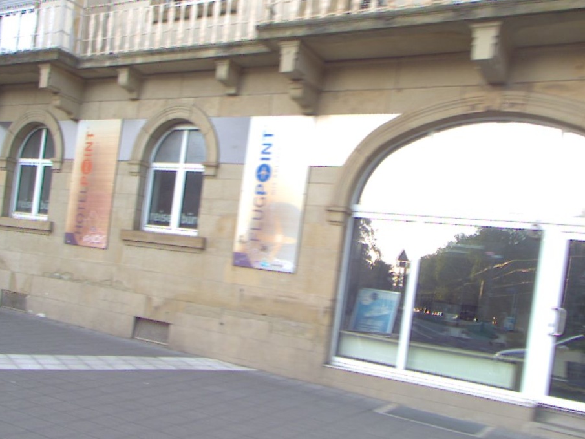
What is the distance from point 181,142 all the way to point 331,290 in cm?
388

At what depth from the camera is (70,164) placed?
39.0 feet

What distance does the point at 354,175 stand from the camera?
29.5 feet

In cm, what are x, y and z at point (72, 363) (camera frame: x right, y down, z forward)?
(-285, 178, 797)

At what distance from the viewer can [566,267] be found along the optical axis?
774cm

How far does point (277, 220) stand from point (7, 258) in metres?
6.22

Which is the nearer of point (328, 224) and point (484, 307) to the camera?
point (328, 224)

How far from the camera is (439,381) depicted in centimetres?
822

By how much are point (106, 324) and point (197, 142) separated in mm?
3416

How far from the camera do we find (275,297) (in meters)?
9.30

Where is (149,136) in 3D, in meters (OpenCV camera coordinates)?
(-2.45, -1.34, 11.01)

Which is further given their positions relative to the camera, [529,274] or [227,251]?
[529,274]

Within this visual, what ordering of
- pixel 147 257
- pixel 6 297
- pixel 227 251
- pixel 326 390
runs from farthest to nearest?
1. pixel 6 297
2. pixel 147 257
3. pixel 227 251
4. pixel 326 390

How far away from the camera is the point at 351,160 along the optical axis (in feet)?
29.5

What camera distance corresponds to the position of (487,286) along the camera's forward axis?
13.4 meters

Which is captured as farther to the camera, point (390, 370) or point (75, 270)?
point (75, 270)

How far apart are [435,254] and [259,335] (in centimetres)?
591

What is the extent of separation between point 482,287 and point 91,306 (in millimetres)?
7867

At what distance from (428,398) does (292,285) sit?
246 centimetres

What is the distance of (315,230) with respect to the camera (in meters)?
9.15

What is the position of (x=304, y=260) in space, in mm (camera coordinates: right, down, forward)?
(158, 570, 9166)

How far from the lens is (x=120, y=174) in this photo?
11.2m

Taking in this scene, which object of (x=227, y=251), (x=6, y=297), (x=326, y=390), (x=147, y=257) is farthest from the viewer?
(x=6, y=297)
